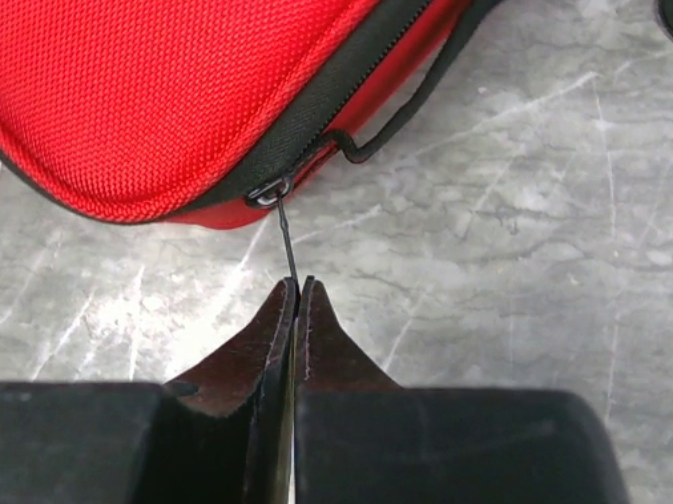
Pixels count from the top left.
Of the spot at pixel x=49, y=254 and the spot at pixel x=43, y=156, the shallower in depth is the spot at pixel x=43, y=156.
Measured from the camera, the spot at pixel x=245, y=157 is 0.121 metres away.
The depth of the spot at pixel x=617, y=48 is 0.217 metres.
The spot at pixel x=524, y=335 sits 0.225 metres from the camera.
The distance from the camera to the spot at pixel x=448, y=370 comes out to 0.227 metres.
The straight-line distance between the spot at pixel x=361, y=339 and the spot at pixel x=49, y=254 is 0.147 metres.
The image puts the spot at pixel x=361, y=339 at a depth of 0.229 metres.
